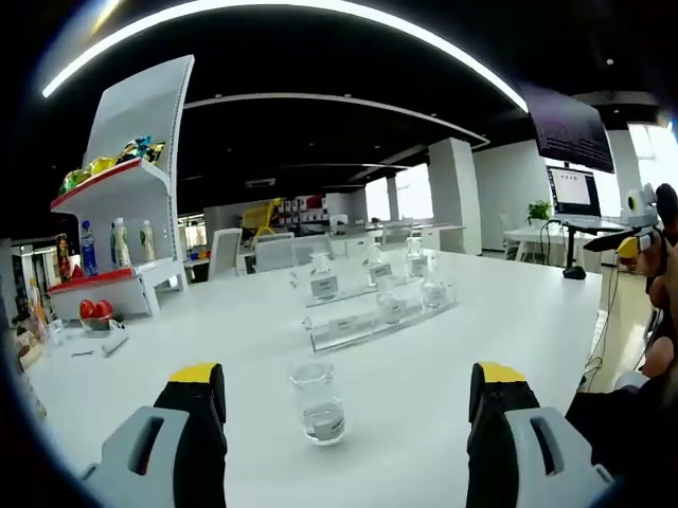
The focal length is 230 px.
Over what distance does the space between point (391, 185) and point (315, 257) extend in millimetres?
5735

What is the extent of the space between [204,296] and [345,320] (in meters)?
0.661

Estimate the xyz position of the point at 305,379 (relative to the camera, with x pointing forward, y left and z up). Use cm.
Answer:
(16.1, 3.3, -9.8)

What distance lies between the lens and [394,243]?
2.906 metres

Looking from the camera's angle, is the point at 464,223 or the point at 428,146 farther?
the point at 428,146

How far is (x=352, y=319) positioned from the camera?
373mm

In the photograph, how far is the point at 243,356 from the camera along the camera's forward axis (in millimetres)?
341

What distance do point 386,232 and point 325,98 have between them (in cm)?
200.8

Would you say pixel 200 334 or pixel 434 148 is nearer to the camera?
pixel 200 334

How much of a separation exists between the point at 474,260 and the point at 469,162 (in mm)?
4070

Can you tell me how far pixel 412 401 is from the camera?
0.701 ft

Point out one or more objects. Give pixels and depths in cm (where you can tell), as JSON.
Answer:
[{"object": "chemical reagent bottle", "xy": [318, 401], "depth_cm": 16.1}, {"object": "big white table", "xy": [509, 316], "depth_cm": 35.7}, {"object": "clear tiered reagent rack", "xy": [375, 307]}]

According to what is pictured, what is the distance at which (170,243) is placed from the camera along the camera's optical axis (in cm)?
76.8

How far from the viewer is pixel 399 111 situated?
9.449 ft

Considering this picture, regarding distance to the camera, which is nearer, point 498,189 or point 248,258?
point 248,258

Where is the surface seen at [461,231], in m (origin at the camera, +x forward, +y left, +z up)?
(3.843, -2.194, 0.516)

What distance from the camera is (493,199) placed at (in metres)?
4.284

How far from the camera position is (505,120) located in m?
2.743
